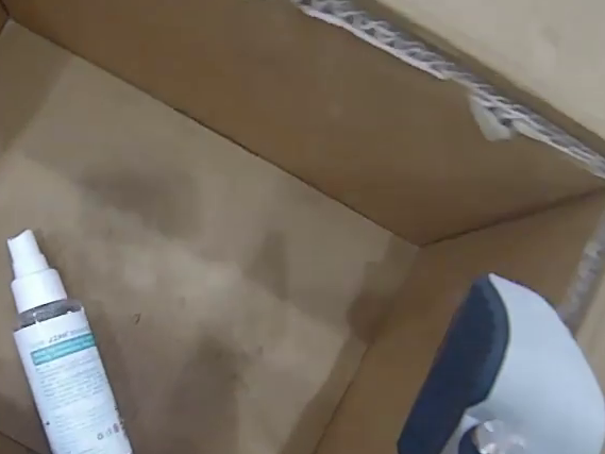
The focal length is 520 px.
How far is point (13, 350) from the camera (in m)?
0.297
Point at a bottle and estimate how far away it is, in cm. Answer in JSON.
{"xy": [54, 341], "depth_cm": 26.3}
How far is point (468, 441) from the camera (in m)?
0.075
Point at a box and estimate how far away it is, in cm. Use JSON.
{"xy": [309, 17], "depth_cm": 17.0}
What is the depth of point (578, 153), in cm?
16.7
